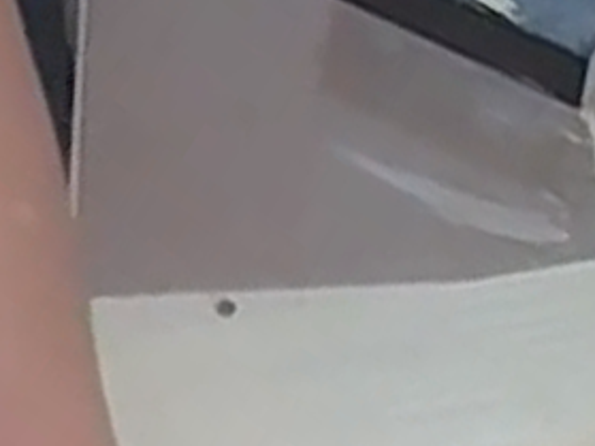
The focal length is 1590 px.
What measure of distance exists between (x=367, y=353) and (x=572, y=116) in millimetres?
189

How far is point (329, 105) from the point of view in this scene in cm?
53.0

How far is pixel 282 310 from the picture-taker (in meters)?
0.384

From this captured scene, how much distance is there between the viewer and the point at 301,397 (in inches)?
14.12

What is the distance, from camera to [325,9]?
0.565m

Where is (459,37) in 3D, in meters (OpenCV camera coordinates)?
(0.055, -0.064, 0.543)

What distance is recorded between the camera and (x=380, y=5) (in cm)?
55.6

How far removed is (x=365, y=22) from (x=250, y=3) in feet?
0.137

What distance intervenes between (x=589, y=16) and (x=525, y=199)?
0.068m

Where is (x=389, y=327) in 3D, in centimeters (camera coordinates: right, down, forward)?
(2.2, 2.4, 37.5)

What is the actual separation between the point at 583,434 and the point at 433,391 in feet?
0.113

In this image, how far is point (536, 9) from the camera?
523 millimetres

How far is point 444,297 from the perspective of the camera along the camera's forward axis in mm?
380

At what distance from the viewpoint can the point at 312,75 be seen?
0.536 metres

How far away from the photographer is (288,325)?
0.379 m

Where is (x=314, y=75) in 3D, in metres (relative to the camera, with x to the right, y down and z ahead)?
(0.006, -0.049, 0.535)

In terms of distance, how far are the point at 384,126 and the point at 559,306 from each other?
164 millimetres
